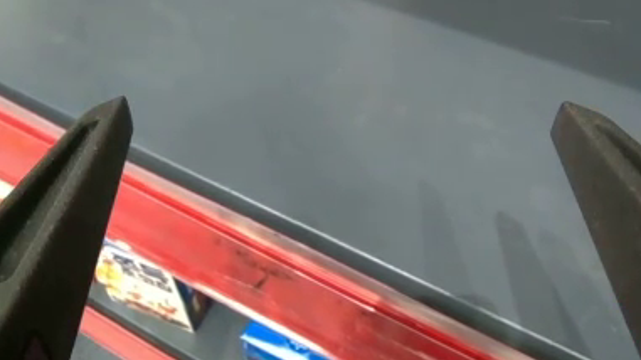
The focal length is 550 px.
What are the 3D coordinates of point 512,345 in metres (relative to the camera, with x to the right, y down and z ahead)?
(0.064, 0.055, 0.191)

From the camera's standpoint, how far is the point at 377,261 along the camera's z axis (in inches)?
8.07

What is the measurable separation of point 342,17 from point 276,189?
0.11 m

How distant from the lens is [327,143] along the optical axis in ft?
0.77

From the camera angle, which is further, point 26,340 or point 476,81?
point 476,81

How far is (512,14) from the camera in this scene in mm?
285

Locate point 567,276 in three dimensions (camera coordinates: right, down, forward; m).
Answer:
(0.090, 0.035, 0.206)

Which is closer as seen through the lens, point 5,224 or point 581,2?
point 5,224

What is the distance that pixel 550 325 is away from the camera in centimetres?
19.5

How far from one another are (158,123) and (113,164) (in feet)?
0.42

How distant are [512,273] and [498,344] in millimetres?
28

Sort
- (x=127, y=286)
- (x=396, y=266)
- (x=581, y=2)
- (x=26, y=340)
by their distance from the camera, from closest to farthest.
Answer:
(x=26, y=340)
(x=396, y=266)
(x=581, y=2)
(x=127, y=286)

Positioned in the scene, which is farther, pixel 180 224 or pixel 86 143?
pixel 180 224

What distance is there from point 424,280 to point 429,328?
18 millimetres

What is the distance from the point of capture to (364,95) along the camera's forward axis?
0.25m

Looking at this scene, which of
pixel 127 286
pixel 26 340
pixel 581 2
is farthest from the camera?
pixel 127 286

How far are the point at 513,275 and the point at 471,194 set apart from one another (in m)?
0.04

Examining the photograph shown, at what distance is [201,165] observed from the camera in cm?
22.4

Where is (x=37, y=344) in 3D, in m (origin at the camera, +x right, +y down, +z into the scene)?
(-0.040, 0.023, 0.079)

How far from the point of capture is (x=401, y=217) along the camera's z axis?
0.709 feet

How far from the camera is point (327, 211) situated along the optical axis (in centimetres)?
21.6

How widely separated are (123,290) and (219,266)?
1.190 feet

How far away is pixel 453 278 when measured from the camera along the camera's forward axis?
203 millimetres
